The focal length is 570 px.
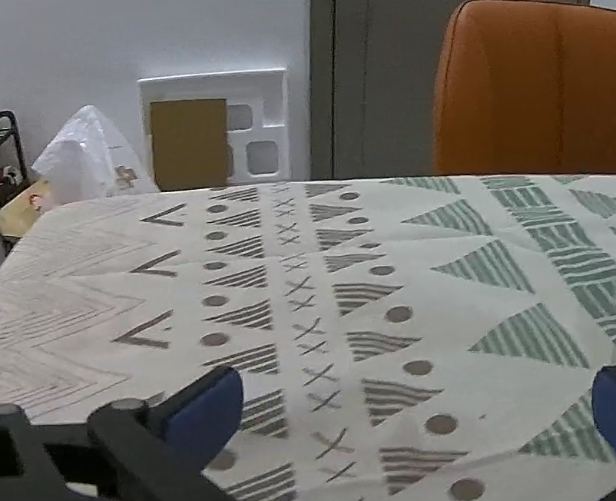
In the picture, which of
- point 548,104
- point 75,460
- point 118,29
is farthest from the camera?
point 118,29

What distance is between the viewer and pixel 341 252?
0.456 meters

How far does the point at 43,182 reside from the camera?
1.685m

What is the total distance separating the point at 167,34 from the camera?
1.619 metres

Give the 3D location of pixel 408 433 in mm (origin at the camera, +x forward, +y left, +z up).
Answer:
(303, -53, -102)

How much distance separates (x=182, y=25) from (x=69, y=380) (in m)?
1.489

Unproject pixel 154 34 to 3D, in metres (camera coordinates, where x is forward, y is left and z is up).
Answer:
(1.620, 0.489, 0.642)

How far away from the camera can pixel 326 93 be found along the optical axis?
1.726m

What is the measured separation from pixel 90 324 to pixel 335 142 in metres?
1.486

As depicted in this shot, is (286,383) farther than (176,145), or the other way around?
(176,145)

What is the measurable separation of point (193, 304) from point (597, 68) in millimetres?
722

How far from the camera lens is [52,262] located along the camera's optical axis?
47.3 cm

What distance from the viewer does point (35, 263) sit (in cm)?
47.2

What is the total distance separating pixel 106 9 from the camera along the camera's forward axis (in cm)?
156.8

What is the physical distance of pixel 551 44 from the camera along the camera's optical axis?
0.773 metres

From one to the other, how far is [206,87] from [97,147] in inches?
14.83

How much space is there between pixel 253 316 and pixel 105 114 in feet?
5.096

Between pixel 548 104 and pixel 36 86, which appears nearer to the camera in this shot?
pixel 548 104

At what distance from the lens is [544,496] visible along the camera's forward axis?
0.841 ft

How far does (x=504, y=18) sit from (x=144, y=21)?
1.209m

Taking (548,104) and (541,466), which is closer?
(541,466)

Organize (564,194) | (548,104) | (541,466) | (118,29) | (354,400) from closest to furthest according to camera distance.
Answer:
(541,466), (354,400), (564,194), (548,104), (118,29)

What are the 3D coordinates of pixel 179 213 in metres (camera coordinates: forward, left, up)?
(0.533, 0.123, 0.034)
